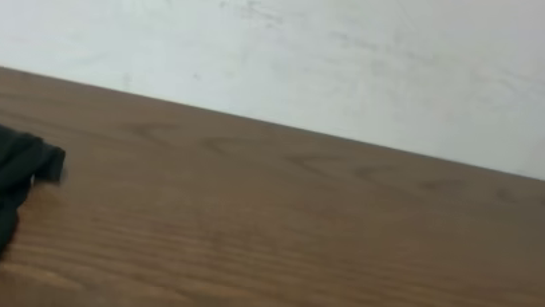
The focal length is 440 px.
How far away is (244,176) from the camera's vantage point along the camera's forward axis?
484 mm

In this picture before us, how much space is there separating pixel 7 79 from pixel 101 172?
0.221 m

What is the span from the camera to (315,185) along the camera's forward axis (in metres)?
0.511

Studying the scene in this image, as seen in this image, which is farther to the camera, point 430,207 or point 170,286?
point 430,207

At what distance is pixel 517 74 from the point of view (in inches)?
25.88

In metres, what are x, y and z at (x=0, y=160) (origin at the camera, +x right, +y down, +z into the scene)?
(-0.218, 0.006, 0.343)

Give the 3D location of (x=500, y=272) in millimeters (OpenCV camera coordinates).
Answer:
(243, 128, 458)

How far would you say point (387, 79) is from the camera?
63.0 centimetres

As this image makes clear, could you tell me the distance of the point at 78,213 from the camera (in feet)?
1.168

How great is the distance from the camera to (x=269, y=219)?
425mm

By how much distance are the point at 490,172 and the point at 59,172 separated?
64.5 cm

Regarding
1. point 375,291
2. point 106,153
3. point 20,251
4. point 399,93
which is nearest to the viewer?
point 20,251

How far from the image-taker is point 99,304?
0.930ft

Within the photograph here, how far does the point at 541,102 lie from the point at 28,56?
2.429ft

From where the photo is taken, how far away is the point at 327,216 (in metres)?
0.460

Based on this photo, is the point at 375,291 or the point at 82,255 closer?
the point at 82,255

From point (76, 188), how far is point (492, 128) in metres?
0.612

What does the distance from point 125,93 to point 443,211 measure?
441 millimetres

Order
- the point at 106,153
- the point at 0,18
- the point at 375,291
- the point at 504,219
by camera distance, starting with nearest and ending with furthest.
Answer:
the point at 375,291 < the point at 106,153 < the point at 0,18 < the point at 504,219

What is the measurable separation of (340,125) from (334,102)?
1.51 inches

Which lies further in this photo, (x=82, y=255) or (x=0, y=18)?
(x=0, y=18)

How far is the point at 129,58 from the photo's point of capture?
56.8 cm

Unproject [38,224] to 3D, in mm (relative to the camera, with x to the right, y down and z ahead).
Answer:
(-183, 56, 332)
